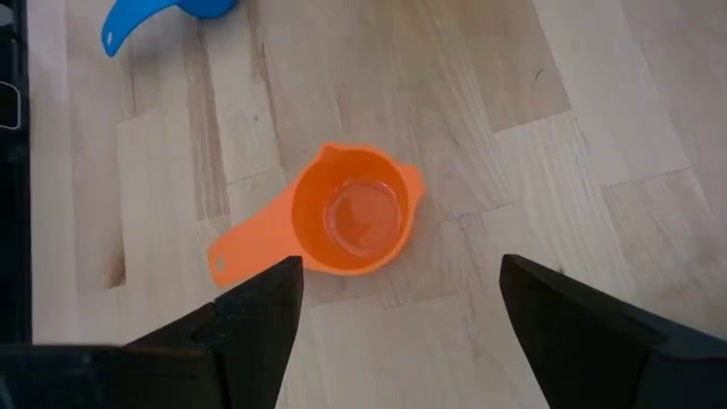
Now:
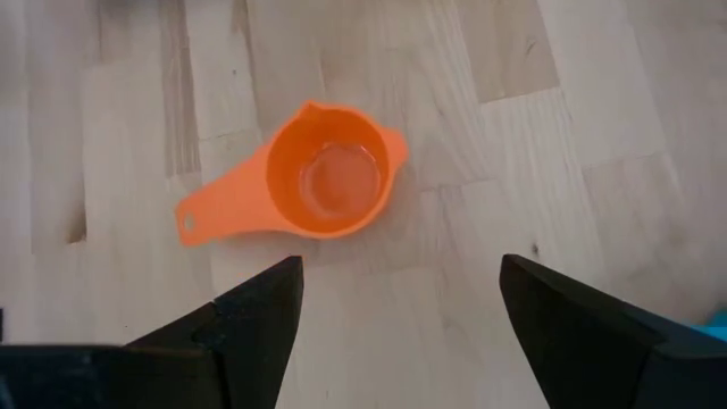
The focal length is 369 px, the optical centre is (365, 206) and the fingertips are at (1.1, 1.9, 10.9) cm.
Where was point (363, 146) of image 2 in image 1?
[382, 182]
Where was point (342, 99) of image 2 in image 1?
[359, 136]
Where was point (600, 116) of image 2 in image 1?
[615, 136]
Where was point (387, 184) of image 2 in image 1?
[409, 218]
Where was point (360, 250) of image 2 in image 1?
[386, 284]
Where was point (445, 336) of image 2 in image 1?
[475, 366]
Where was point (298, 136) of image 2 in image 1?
[320, 177]
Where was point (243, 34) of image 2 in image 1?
[263, 80]
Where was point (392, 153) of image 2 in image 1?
[410, 188]
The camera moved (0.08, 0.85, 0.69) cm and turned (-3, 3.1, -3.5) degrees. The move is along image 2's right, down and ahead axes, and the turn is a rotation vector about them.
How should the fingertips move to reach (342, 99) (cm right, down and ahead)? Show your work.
Same point in image 1: (359, 136)
Lens distortion: small
Corrected for the turn = (359, 136) rotated by (3, -3.1, 3.5) degrees = (344, 115)
Parallax in y = 115 - 99 = 16 px
Pixels from centre = 115 - 206 = -91 px
Depth = (focal length * move down - pixels from centre * move ahead) / parallax = (369 * 0.85 - (-91) * 0.69) / 16 = (313.65 - (-62.79)) / 16 = 376.44 / 16 = 23.5 cm
Right of the camera = (x - centre x) * depth / focal length = (342 - 365) * 23.5 / 369 = -1.5 cm
Down from the camera = (y - centre y) * depth / focal length = (99 - 206) * 23.5 / 369 = -6.8 cm
Offset = (right, down, depth) - fingertips = (-1.5, -6.8, 23.5) - (1.1, 1.9, 10.9) = (-2.6, -8.7, 12.6) cm
Between the fingers? no
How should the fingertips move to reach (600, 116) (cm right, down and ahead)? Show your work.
Same point in image 1: (615, 136)
Lens distortion: small
Corrected for the turn = (615, 136) rotated by (3, -3.1, 3.5) degrees = (593, 133)
Parallax in y = 133 - 116 = 17 px
Pixels from centre = 133 - 206 = -73 px
Depth = (focal length * move down - pixels from centre * move ahead) / parallax = (369 * 0.85 - (-73) * 0.69) / 17 = (313.65 - (-50.37)) / 17 = 364.02 / 17 = 21.4 cm
Right of the camera ~ 13.8 cm
Down from the camera ~ -5.3 cm
Offset = (right, down, depth) - fingertips = (13.8, -5.3, 21.4) - (1.1, 1.9, 10.9) = (12.7, -7.2, 10.5) cm
Between the fingers? no
